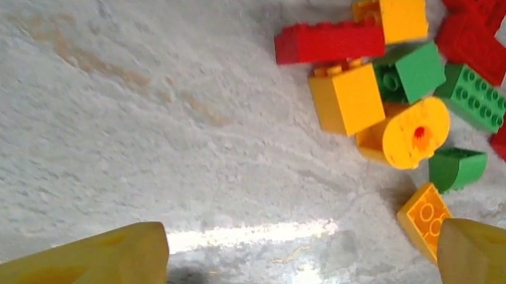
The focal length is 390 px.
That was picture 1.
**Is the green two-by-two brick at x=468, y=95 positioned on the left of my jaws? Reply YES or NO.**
NO

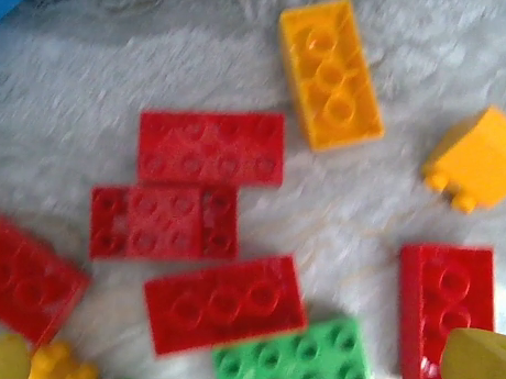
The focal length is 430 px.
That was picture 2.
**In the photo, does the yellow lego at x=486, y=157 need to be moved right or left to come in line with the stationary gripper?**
Left

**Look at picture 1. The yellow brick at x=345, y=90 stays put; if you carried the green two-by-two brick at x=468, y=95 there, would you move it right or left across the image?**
Left

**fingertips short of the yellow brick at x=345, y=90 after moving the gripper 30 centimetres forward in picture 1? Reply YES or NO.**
NO

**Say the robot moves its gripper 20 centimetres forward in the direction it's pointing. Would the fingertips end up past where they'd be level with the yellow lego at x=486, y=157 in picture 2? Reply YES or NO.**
YES

